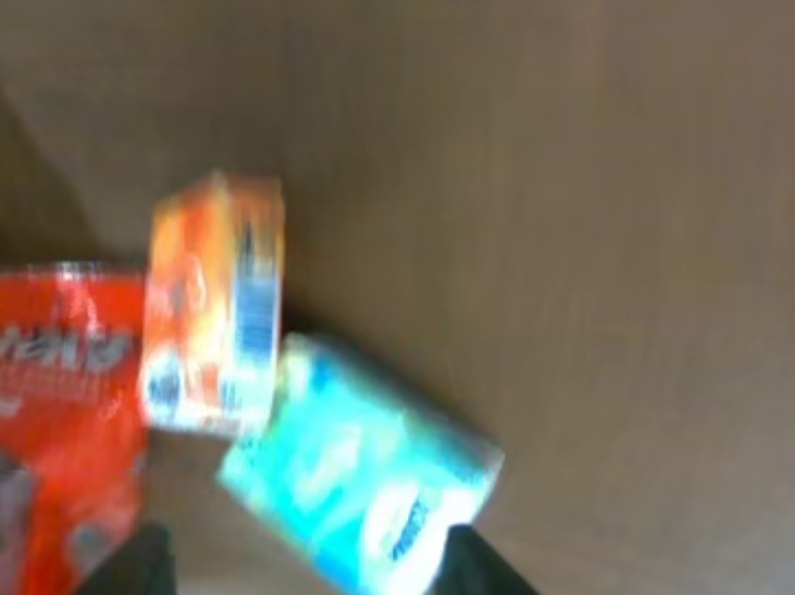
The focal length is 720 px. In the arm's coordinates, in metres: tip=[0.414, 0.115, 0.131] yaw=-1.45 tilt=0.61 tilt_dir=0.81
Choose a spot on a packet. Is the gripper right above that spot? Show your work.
Packet: at (216, 225)
Spot straight below the gripper: (488, 423)
Offset right in the image ≈ -0.075 m
Offset up in the image ≈ 0.062 m
Image right, in the arm's axes = (cos(yaw), sin(yaw)) = (cos(-1.45), sin(-1.45)) = (0.121, -0.993)
Image up, in the arm's axes = (-sin(yaw), cos(yaw)) = (0.993, 0.121)
Move = offset right × image right + offset up × image up = -0.075 × (0.121, -0.993) + 0.062 × (0.993, 0.121) = (0.052, 0.082) m
New position = tip + move = (0.414, 0.115) + (0.052, 0.082) = (0.466, 0.197) m
Distance to move = √(0.052² + 0.082²) = 0.097 m
Lined up (within 0.02 m)? 0.097 ≥ 0.02, so no
